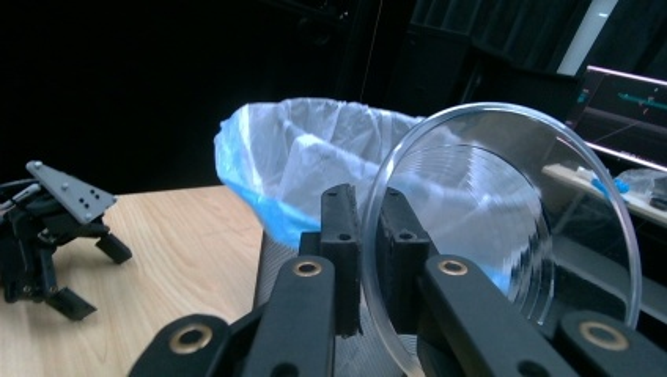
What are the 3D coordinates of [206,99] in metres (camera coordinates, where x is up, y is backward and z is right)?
(0.353, -1.335, -0.491)

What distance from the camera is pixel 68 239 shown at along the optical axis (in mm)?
388

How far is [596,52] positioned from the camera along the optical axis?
1.72 meters

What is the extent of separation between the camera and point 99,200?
0.36 m

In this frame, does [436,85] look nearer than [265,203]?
No

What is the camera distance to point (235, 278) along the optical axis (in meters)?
0.47

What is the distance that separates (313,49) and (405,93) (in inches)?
21.19

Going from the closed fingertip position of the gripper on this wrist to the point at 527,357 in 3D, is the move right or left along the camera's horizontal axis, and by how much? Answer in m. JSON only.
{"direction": "right", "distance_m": 0.019}

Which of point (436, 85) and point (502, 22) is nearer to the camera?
point (436, 85)

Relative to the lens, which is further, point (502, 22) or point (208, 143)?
point (502, 22)

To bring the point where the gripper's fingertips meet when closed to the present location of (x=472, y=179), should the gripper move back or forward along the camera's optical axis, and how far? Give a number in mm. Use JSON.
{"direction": "forward", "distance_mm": 59}

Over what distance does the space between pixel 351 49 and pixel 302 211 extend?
1.50 m

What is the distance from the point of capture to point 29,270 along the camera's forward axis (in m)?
0.32

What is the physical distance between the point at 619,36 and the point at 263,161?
7.032ft

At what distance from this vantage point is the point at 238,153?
278mm

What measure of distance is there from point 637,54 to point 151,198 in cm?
214.6

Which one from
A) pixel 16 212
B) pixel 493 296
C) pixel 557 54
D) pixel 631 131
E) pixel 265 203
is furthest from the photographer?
pixel 557 54

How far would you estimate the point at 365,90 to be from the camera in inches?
67.91

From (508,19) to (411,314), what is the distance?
2.39m

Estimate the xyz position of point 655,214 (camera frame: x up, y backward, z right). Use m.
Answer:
(-0.088, -1.196, 1.140)

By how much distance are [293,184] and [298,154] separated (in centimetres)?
1.9

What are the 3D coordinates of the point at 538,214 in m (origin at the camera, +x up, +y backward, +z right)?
(-0.012, -0.170, 0.103)

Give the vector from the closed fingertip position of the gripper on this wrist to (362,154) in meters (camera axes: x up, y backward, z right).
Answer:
(0.048, -0.283, 0.026)

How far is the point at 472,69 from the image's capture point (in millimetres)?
1905

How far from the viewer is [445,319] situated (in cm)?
6.2

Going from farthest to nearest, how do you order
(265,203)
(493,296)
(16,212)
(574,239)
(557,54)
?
(557,54), (16,212), (265,203), (574,239), (493,296)

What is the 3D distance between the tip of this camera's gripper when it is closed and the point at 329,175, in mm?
99
